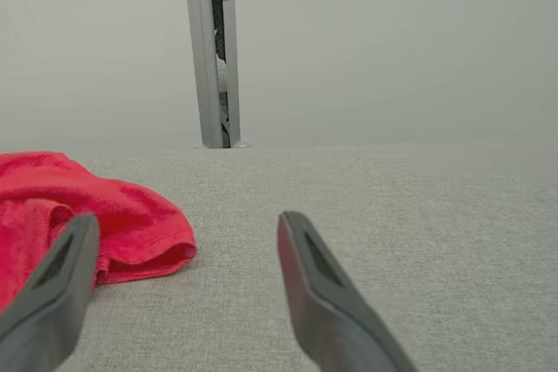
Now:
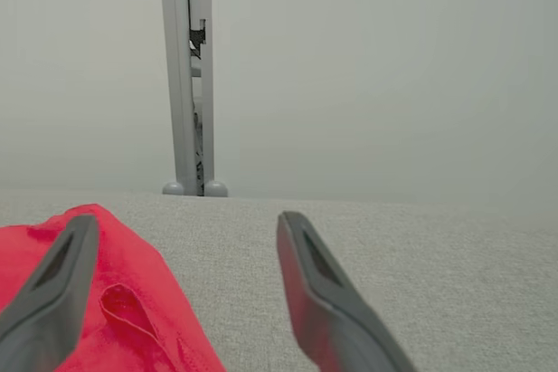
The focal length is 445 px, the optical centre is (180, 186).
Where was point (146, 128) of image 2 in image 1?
[170, 95]
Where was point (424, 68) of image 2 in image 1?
[450, 18]
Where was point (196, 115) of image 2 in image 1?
[220, 86]
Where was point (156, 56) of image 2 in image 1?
[177, 21]
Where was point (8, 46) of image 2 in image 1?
[29, 20]
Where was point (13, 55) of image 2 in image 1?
[34, 29]
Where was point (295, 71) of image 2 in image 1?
[319, 28]
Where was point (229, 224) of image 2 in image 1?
[272, 171]
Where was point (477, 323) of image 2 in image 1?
[536, 242]
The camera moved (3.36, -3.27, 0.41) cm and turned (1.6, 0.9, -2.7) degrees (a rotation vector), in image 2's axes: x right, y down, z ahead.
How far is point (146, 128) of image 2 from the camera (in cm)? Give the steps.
In image 1: (170, 95)
Lens distortion: small
Without the rotation = (170, 95) rotated by (-1.6, -0.9, 2.7) degrees = (167, 107)
Parallax in x = 167 − 146 = 21 px
Pixels from centre = 167 − 180 = -13 px
Depth = (focal length × move right − pixels from centre × move ahead) / parallax = (445 × 3.36 − (-13) × 0.41) / 21 = (1495.2 − (-5.33)) / 21 = 1500.53 / 21 = 71.5 cm
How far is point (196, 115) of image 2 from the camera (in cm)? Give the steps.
In image 1: (220, 86)
Lens distortion: small
Without the rotation = (220, 86) rotated by (-1.6, -0.9, 2.7) degrees = (217, 101)
Parallax in x = 217 − 196 = 21 px
Pixels from centre = 217 − 180 = 37 px
Depth = (focal length × move right − pixels from centre × move ahead) / parallax = (445 × 3.36 − 37 × 0.41) / 21 = (1495.2 − 15.17) / 21 = 1480.03 / 21 = 70.5 cm
